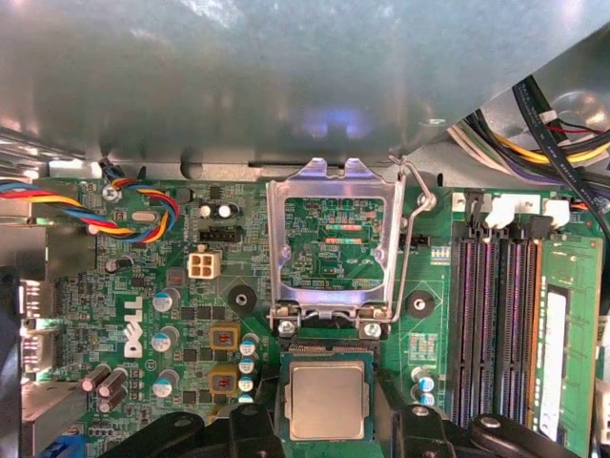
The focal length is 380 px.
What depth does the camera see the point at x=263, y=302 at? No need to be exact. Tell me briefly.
The point at x=263, y=302 lies at roughly 0.16 metres from the camera.
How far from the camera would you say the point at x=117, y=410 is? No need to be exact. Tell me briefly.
The distance between the lens and the point at x=117, y=410 is 0.16 metres.
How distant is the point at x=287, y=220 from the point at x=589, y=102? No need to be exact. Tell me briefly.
distance from the point at x=589, y=102 to the point at x=287, y=220 is roughly 0.15 metres
